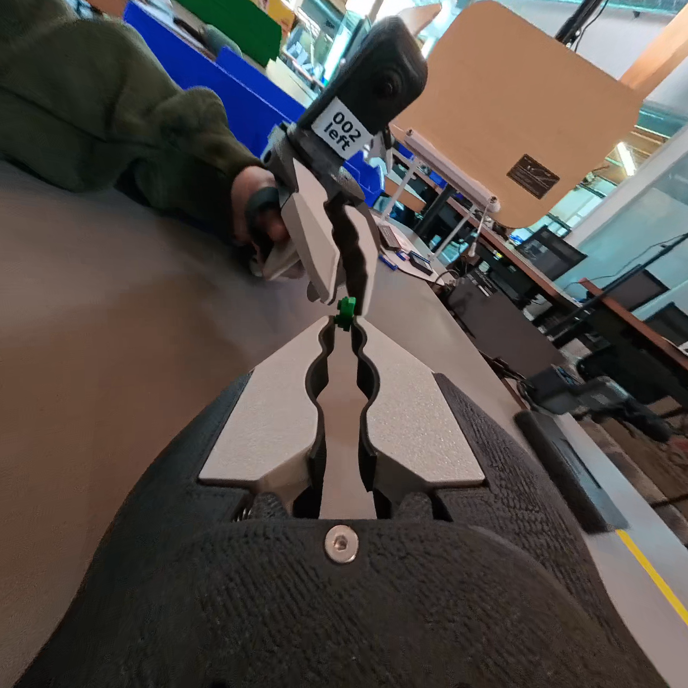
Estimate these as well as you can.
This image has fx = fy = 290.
**Is point (666, 318) set back farther from the camera than point (205, 471)? (yes/no)**
yes

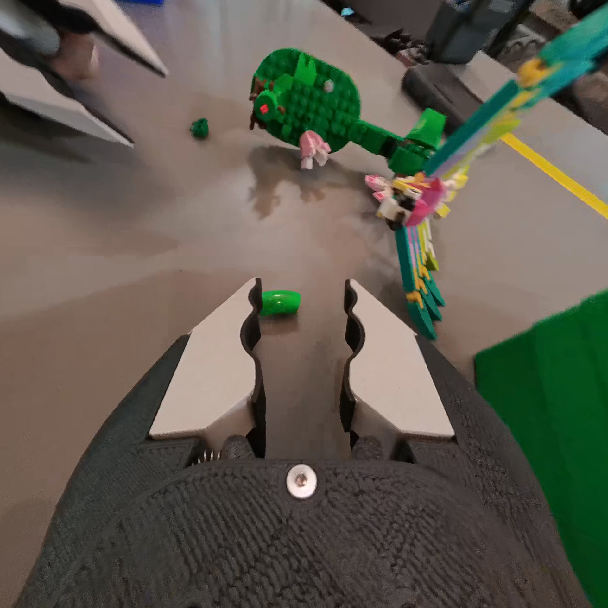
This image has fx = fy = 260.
**Is point (497, 142) set back farther from the camera than point (61, 545)? (yes/no)**
yes

